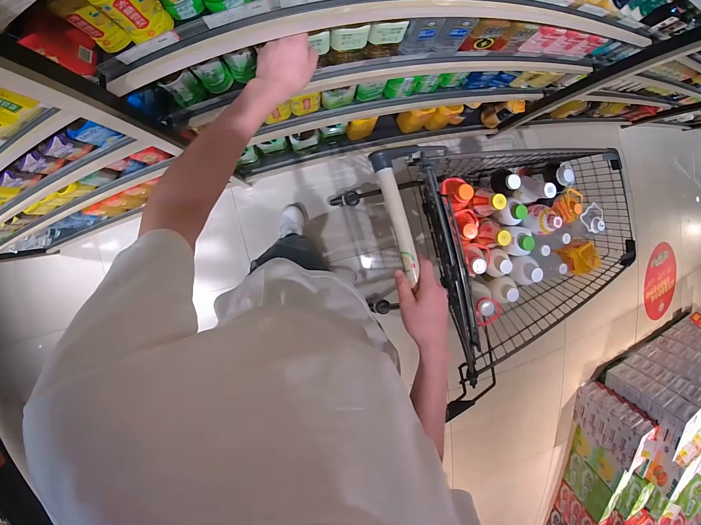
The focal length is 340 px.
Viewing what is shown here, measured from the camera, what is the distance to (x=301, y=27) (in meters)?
0.400

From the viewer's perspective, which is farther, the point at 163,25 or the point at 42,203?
the point at 42,203

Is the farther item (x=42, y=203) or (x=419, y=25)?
(x=42, y=203)

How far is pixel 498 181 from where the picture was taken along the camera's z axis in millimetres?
847

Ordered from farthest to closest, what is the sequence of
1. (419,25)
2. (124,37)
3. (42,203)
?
(42,203), (419,25), (124,37)

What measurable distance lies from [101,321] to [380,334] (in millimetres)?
476

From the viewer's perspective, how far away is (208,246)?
1.411 meters

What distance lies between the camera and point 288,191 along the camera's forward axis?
1.421 metres

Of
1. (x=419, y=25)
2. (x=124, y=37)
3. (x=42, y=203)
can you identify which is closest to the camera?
(x=124, y=37)

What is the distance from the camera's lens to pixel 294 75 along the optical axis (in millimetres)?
436

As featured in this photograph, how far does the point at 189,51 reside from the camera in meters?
0.377

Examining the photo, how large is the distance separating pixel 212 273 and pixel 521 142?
64.22 inches

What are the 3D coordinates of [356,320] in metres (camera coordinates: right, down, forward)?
(0.011, 0.092, 0.533)

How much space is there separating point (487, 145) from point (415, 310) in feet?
4.046

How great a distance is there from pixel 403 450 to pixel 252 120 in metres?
0.419

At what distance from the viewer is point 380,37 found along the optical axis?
53.6 centimetres

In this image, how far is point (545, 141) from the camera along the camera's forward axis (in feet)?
4.802

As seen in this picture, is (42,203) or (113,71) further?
(42,203)

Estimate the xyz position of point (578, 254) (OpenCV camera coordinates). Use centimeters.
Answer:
(64.9, -2.8, 79.6)

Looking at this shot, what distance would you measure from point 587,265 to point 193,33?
1.032 m

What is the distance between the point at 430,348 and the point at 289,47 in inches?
19.74

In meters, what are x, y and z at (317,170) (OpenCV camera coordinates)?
(-0.136, -0.395, 1.410)

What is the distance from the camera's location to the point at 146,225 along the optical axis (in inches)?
12.80
